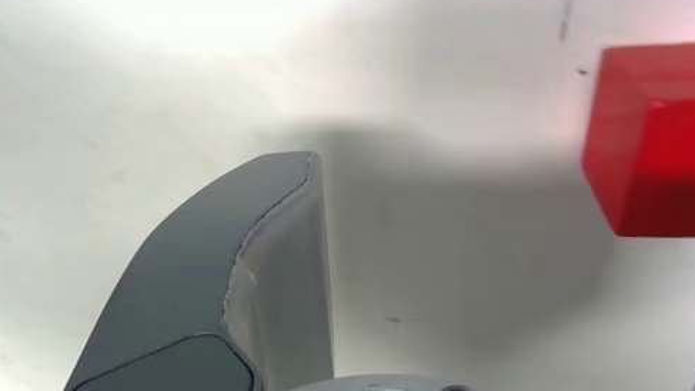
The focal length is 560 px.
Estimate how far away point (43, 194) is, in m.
0.225
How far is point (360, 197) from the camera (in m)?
0.202
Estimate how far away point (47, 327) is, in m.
0.271
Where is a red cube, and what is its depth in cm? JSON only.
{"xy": [680, 136], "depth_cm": 13.1}
